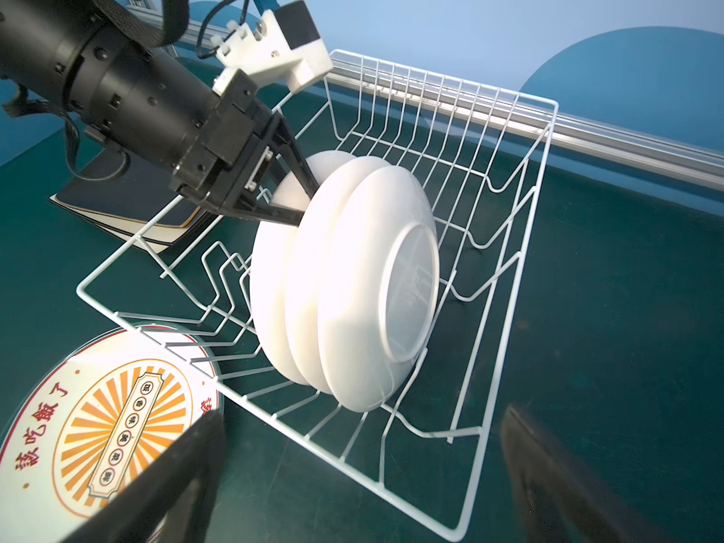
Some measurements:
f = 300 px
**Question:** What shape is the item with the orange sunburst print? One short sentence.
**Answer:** It's round.

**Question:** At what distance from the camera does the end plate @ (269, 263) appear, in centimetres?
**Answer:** 20.2

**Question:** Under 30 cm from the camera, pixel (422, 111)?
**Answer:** no

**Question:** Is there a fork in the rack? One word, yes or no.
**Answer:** No

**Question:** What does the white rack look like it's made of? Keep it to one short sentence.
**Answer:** It looks like white-coated metal wire.

